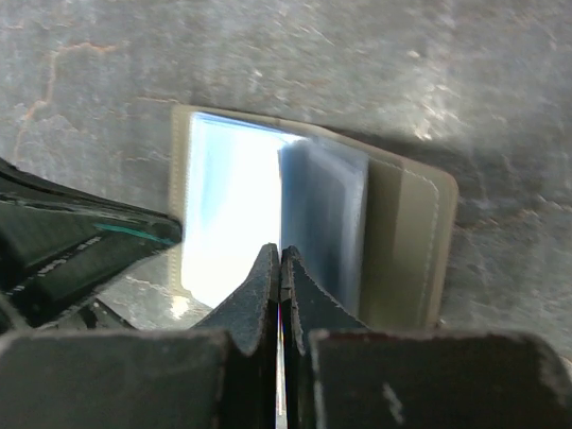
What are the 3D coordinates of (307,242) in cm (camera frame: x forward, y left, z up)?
(16.8, -0.9, -1.1)

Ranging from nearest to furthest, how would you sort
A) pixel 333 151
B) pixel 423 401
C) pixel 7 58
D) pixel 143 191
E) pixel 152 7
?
pixel 423 401 < pixel 333 151 < pixel 152 7 < pixel 143 191 < pixel 7 58

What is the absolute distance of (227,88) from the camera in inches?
7.78

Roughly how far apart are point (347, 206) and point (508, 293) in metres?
0.062

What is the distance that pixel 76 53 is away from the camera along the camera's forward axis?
0.886ft

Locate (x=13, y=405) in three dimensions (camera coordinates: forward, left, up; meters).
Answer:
(0.031, 0.020, -0.014)

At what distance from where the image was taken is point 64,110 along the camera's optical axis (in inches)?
11.56

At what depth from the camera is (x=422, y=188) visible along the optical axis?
14.7cm

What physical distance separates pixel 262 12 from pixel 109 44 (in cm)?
12.0

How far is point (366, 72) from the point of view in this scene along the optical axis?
0.155m

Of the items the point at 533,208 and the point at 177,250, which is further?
the point at 177,250

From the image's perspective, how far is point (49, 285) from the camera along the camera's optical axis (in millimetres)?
193

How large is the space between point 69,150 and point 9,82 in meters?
0.104

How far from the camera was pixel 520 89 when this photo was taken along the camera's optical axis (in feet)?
0.415

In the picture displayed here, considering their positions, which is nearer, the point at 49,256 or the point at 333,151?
the point at 333,151

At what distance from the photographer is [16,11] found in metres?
0.309

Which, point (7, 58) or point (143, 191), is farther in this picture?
point (7, 58)

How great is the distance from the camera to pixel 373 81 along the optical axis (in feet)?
0.505

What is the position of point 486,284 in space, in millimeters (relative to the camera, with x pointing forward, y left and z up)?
(144, -70, -24)

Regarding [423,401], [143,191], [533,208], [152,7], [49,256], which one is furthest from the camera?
[143,191]

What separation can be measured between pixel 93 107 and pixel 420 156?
21.8cm

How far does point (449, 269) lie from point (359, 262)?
0.033 m

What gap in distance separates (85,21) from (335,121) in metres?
0.192
